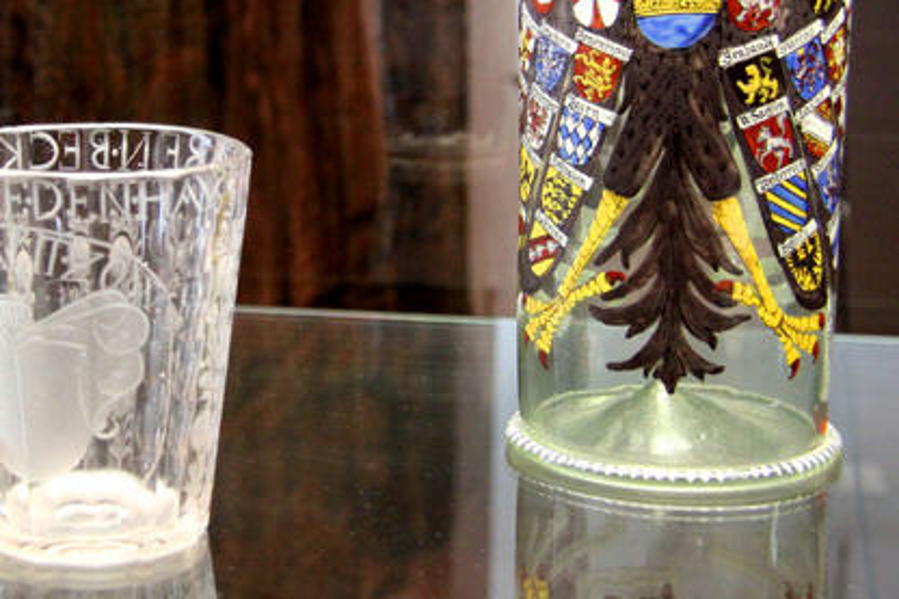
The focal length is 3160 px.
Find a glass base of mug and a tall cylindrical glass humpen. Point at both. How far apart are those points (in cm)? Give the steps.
Glass base of mug: at (675, 446), depth ≈ 108.8 cm
Tall cylindrical glass humpen: at (683, 72), depth ≈ 106.3 cm
Gap across the image ≈ 12.8 cm
Depth gap = 108.8 - 106.3 = 2.5 cm
Distance = √(gap across the image² + depth gap²) = √(12.8² + 2.5²) = 13.0 cm
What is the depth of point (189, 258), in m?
1.02
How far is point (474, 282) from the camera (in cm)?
142.4
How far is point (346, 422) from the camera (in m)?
1.17
